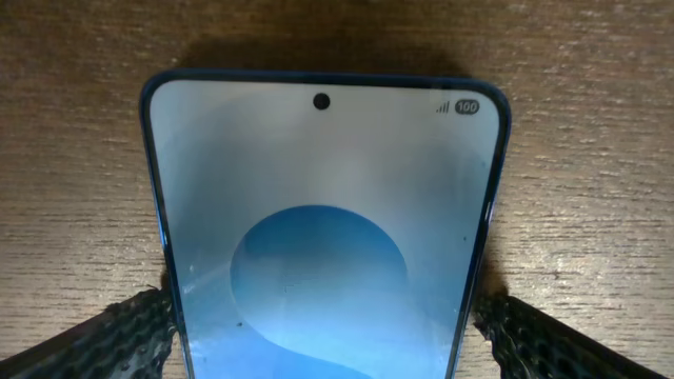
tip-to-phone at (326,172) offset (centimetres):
0 to the left; 4 up; 0 back
